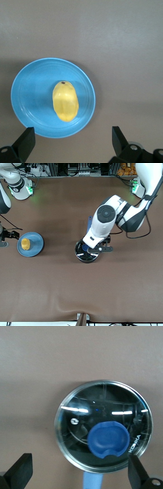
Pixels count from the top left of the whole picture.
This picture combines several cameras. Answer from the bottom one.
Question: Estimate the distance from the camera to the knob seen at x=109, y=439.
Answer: 24.1 centimeters from the camera.

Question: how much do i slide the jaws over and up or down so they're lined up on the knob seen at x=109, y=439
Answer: You'd go 3.8 centimeters right and 0.0 centimeters up.

